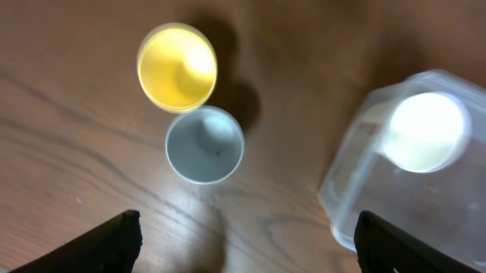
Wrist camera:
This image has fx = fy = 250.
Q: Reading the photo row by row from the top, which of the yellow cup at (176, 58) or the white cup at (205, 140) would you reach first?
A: The yellow cup
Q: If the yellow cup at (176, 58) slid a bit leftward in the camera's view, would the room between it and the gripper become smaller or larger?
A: Larger
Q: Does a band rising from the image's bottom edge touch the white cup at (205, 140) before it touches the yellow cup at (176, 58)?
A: Yes
